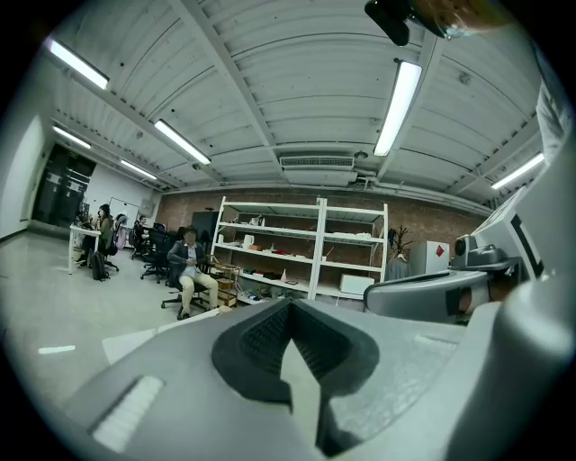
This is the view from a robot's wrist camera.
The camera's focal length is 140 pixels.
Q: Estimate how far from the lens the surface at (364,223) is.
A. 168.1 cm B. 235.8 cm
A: B
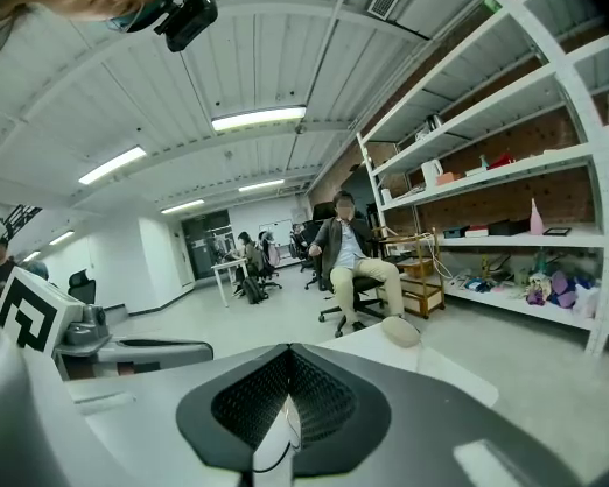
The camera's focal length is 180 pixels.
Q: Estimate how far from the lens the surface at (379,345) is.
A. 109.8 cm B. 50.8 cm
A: B
